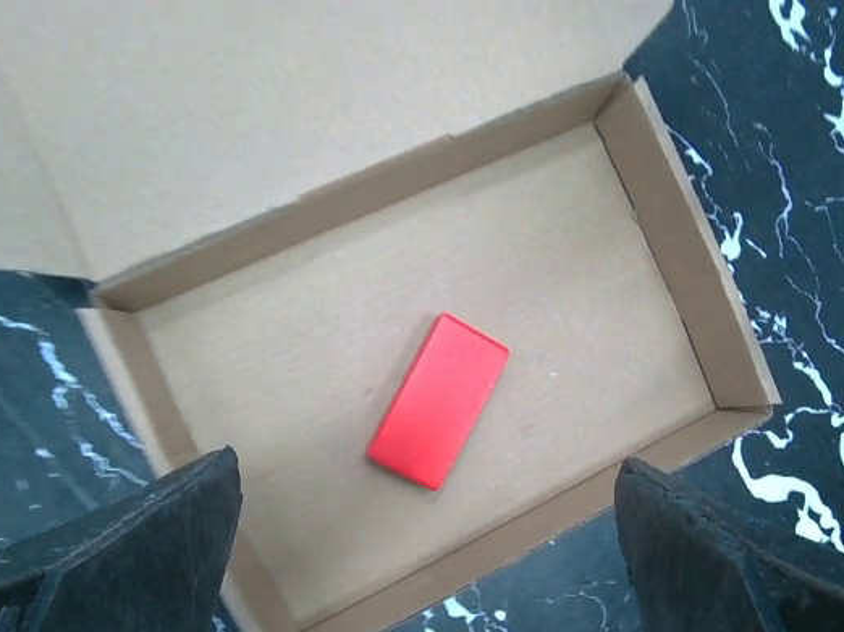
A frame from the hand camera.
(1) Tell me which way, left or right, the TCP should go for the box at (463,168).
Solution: right
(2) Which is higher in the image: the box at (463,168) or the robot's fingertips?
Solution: the box at (463,168)
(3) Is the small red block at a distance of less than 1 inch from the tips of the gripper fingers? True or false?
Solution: false
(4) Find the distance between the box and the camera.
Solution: 9.4 inches
